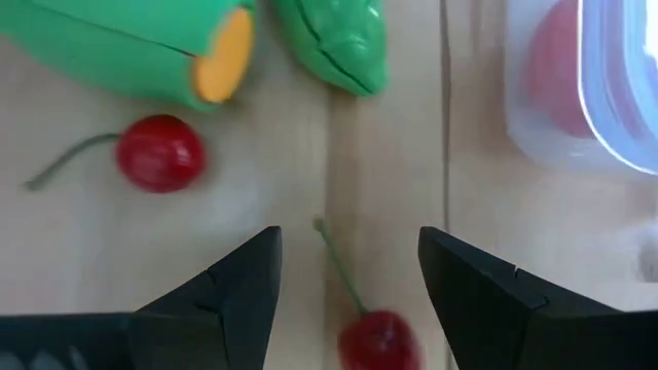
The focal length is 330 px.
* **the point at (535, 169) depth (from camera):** 12.8 centimetres.
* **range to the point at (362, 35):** 10.1 centimetres.
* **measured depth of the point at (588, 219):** 12.9 centimetres.
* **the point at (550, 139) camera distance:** 13.0 centimetres.
